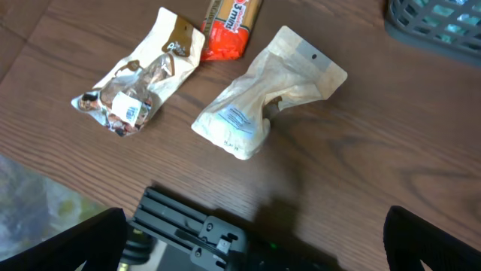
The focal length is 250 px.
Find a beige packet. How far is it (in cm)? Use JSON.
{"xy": [293, 77], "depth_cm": 36.0}
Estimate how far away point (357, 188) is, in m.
0.364
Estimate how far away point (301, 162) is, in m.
0.378
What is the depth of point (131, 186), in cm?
39.1
